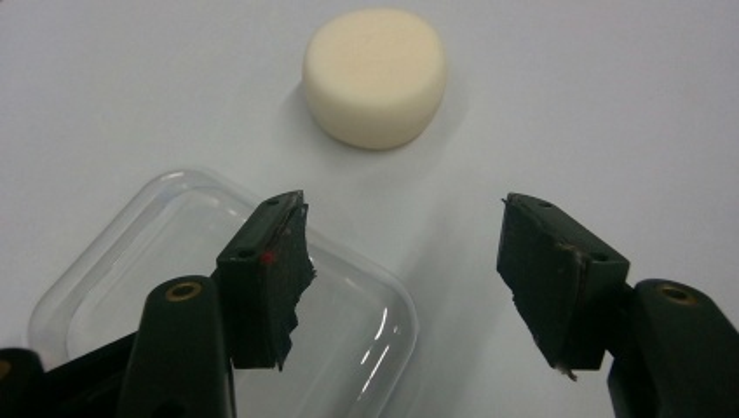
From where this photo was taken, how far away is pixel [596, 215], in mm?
166 mm

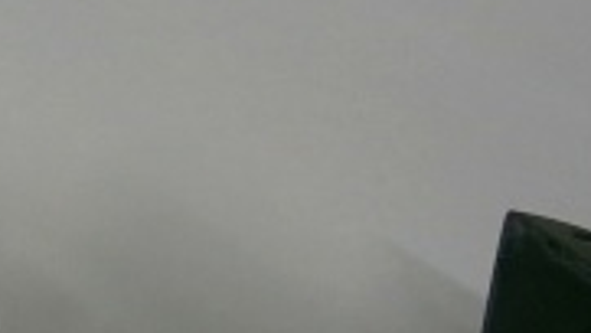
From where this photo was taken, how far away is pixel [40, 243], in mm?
144 mm

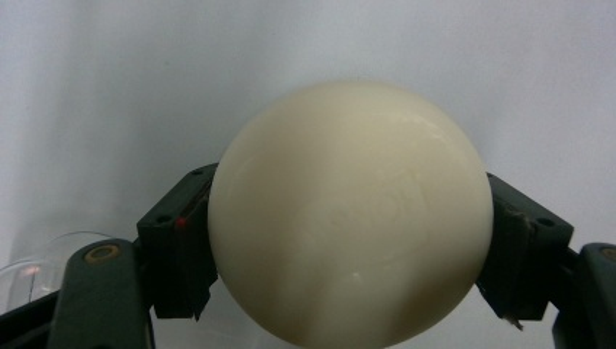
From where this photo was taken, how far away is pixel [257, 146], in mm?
71 mm

